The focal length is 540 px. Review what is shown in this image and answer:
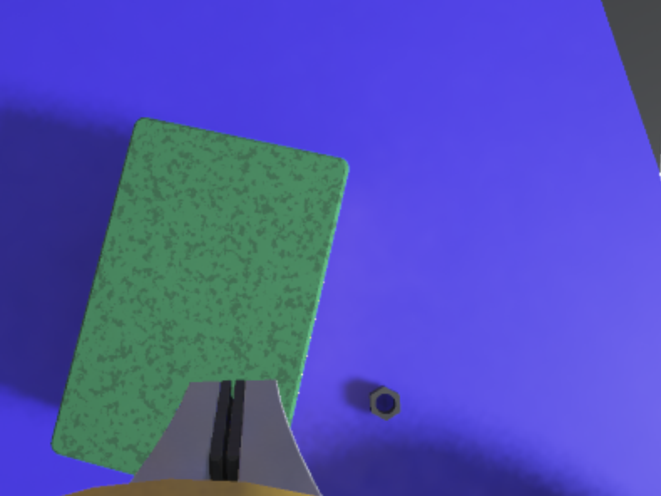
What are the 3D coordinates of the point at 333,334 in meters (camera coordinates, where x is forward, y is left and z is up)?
(0.187, -0.001, -0.030)

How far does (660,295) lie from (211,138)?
15.6cm

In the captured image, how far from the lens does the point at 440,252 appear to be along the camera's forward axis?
191mm

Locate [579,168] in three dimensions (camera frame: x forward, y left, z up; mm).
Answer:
(195, -85, 27)

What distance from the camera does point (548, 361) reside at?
0.617 ft

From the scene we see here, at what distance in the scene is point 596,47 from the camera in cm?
20.0

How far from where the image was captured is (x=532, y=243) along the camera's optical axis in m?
0.192

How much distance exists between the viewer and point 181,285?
15.0cm

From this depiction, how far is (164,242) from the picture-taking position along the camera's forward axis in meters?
0.151

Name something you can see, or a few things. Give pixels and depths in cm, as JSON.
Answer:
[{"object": "nut", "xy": [385, 413], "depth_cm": 18.1}, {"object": "sponge", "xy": [196, 284], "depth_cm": 15.0}]

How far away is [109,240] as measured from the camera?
0.151m

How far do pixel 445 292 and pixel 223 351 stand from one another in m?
0.082

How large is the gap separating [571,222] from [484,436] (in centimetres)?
7.8

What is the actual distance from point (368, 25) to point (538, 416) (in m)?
0.148

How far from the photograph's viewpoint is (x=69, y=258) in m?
0.188
